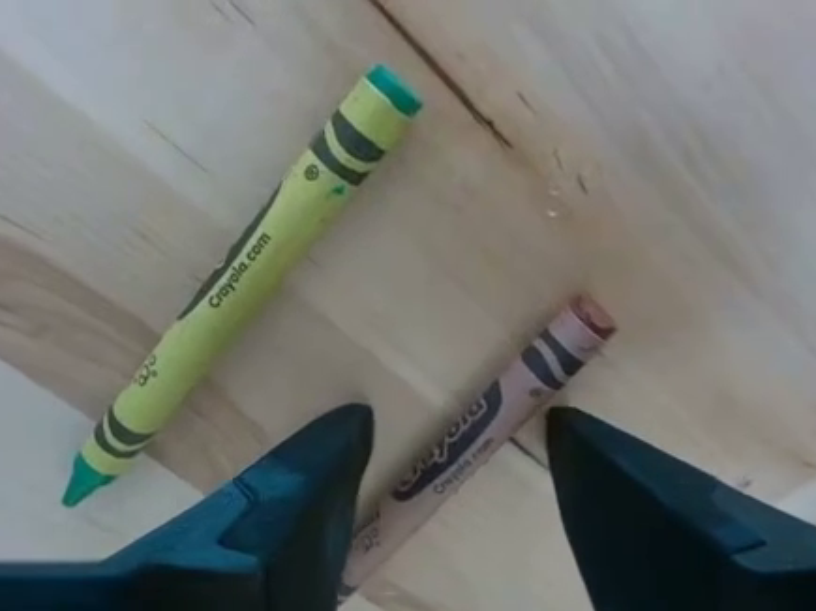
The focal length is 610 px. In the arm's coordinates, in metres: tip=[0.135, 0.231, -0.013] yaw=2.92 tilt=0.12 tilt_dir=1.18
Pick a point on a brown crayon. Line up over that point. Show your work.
Brown crayon: at (468, 441)
Going straight down, the gripper lands at: (465, 437)
Offset right in the image ≈ 0.000 m
Offset up in the image ≈ -0.001 m
Image right, in the arm's axes = (cos(yaw), sin(yaw)) = (cos(2.92), sin(2.92)) = (-0.976, 0.220)
Image up, in the arm's axes = (-sin(yaw), cos(yaw)) = (-0.220, -0.976)
Move = offset right * image right + offset up * image up = 0.000 * (-0.976, 0.220) + (-0.001) * (-0.220, -0.976) = (0.000, 0.001) m
Goal = tip + move = (0.135, 0.231) + (0.000, 0.001) = (0.135, 0.232) m
Length of the move = sqrt(0.000^2 + 0.001^2) = 0.001 m
Lined up to begin with (within 0.02 m)? 0.001 < 0.02, so yes
